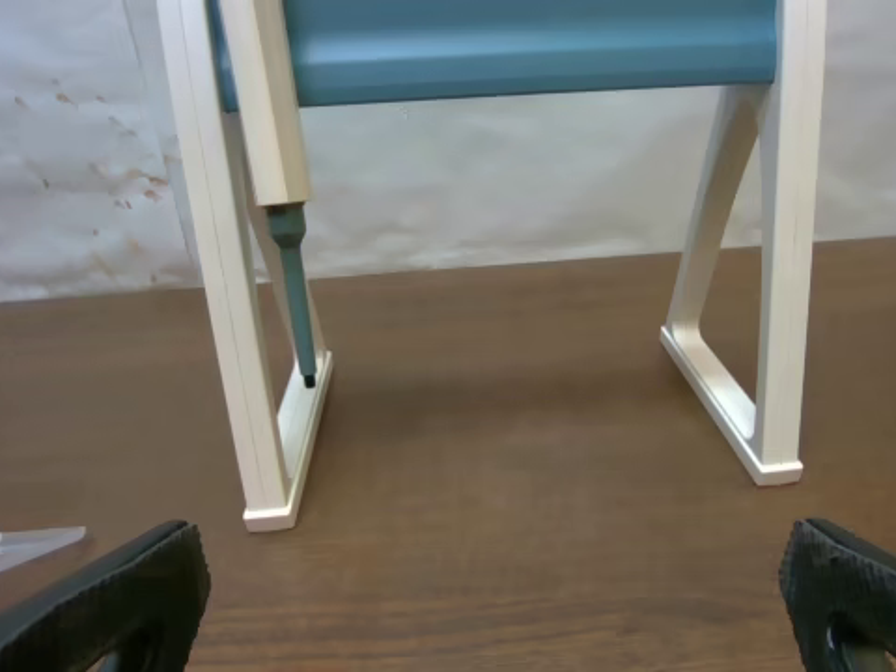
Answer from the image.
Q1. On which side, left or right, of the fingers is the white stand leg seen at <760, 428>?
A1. right

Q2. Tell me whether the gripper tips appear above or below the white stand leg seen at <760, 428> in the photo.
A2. below

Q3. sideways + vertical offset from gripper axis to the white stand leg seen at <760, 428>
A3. right 5.8 inches / down 5.2 inches

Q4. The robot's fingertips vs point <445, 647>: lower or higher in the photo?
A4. higher

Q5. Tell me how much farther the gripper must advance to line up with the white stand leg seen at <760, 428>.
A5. 8.2 inches

